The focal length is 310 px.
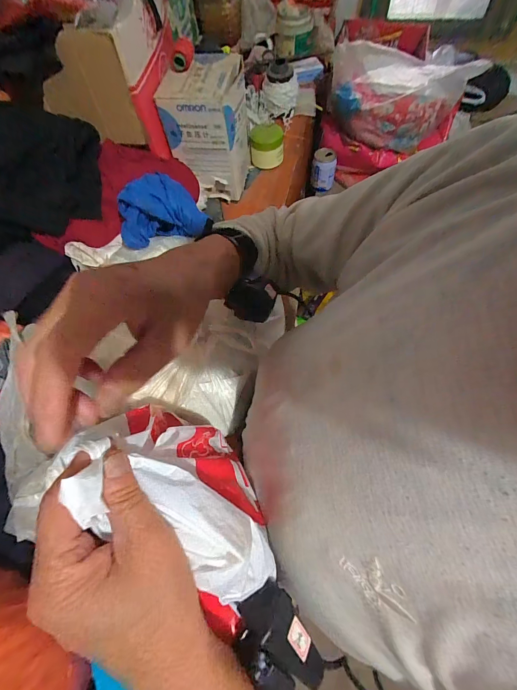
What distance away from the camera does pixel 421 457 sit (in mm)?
164

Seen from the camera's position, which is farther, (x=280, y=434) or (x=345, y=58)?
(x=345, y=58)

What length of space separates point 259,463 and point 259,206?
1.780ft

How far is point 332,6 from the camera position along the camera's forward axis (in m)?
0.827

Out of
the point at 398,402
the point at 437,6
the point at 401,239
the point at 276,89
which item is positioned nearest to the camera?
the point at 398,402

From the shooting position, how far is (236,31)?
756 millimetres

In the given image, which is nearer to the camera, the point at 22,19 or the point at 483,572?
the point at 483,572

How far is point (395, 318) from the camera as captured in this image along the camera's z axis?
20.0 centimetres

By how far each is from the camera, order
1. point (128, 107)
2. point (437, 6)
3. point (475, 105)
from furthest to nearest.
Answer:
point (437, 6) → point (475, 105) → point (128, 107)

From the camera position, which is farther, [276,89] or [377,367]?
[276,89]

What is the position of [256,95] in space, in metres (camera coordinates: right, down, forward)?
(-0.004, -0.553, 0.691)

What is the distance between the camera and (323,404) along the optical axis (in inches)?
9.08

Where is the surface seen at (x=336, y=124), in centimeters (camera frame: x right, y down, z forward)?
(19.2, -54.0, 76.6)

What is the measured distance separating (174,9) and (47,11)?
1.351 ft

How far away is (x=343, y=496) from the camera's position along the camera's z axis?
0.202 meters

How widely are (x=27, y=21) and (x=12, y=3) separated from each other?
1.6 centimetres

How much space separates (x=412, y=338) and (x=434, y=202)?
4.19 inches

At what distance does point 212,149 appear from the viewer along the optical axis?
0.538m

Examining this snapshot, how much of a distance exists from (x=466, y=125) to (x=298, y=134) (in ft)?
2.312

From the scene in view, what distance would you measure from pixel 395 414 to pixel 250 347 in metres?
0.266

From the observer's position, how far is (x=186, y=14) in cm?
67.2

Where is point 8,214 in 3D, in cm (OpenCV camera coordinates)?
(-34.9, -18.2, 43.6)

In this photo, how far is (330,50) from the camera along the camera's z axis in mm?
805
